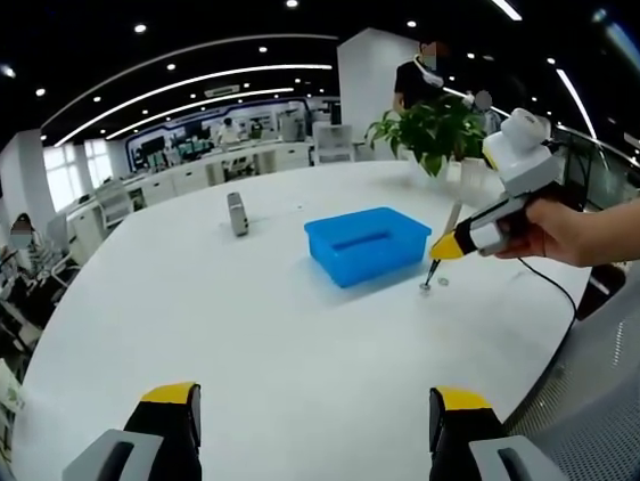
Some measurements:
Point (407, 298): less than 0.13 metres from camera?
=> No.
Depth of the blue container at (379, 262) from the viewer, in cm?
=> 32.1 centimetres.
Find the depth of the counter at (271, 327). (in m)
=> 0.259 metres.
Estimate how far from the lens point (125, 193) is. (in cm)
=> 200.7 centimetres.
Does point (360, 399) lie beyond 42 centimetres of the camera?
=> No.
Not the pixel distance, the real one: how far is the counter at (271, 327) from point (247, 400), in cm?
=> 9.5 centimetres.
